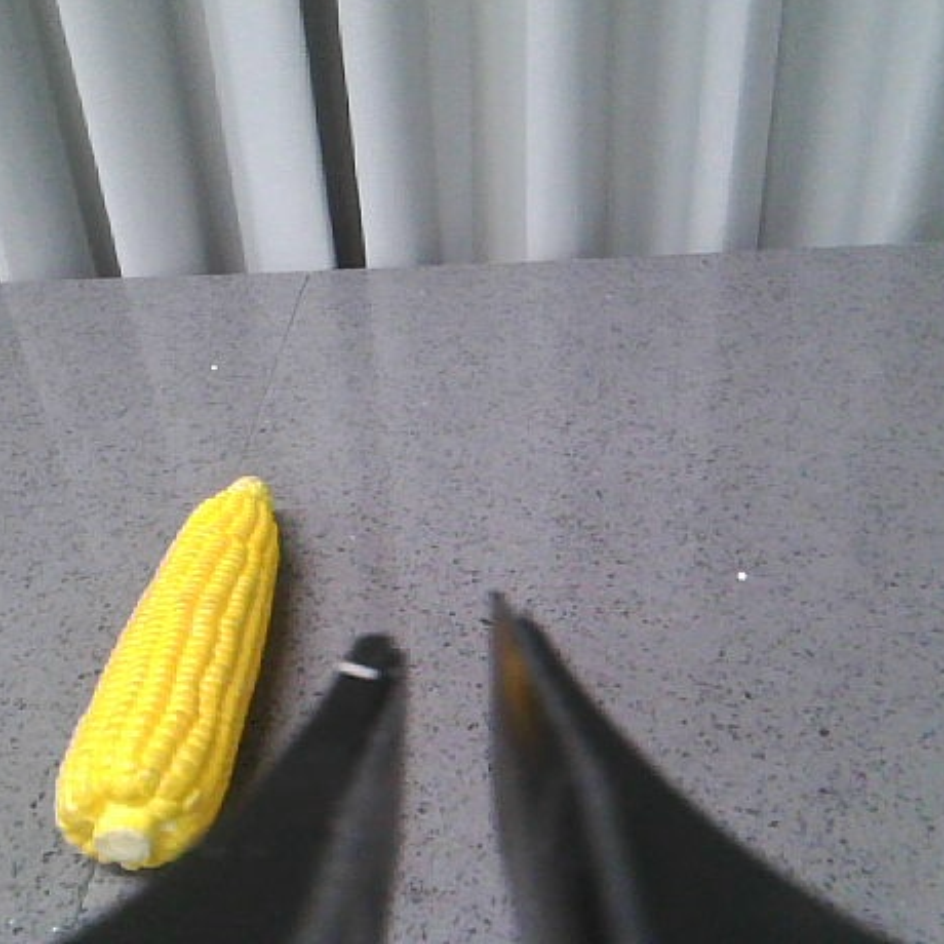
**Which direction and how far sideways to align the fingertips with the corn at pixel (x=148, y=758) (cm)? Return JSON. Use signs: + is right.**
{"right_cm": -8.7}

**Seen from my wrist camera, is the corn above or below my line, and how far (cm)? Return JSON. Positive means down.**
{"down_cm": 12.4}

